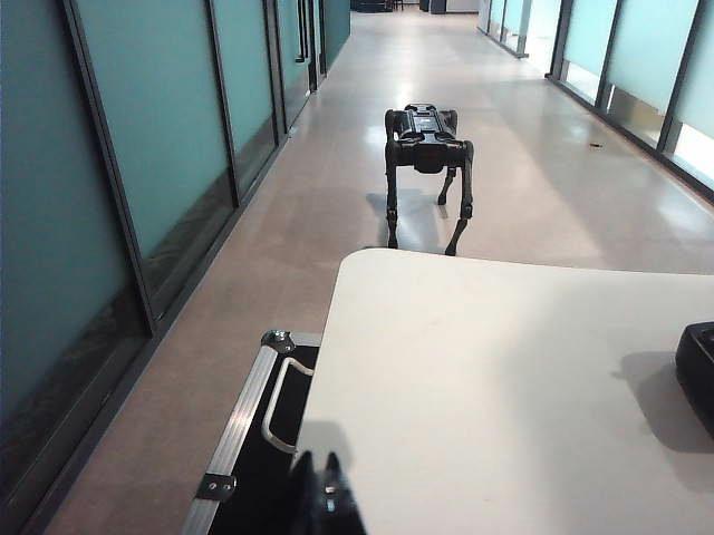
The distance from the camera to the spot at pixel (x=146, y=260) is 1.51 meters.
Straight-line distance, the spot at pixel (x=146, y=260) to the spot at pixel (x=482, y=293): 1.25 meters.
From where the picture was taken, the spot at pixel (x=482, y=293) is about 0.52 meters away.
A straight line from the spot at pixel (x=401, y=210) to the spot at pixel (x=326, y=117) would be 1.75 meters long.
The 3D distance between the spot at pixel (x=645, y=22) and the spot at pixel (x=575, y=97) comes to 1.15 meters.
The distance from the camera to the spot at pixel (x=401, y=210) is 2.42 meters.
